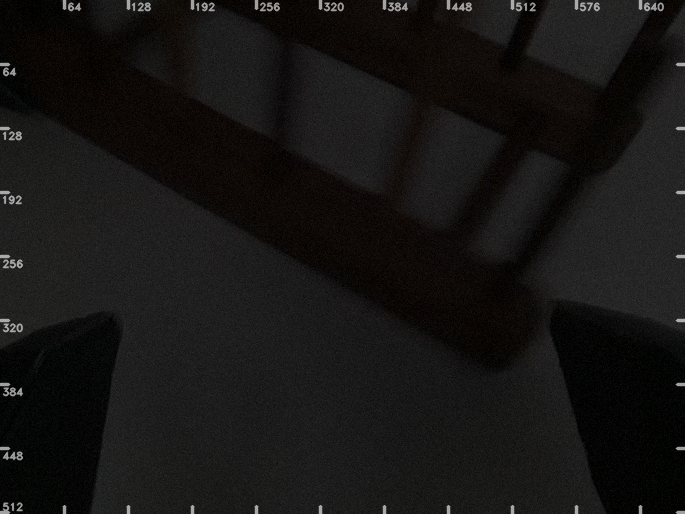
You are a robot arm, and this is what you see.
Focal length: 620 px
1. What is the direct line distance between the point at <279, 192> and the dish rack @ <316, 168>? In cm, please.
I'd say 1.9 cm.
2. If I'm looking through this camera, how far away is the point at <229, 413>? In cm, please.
About 15.7 cm.
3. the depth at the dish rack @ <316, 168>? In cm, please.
Around 20.6 cm.
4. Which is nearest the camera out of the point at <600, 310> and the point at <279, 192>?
The point at <600, 310> is nearer the lens.
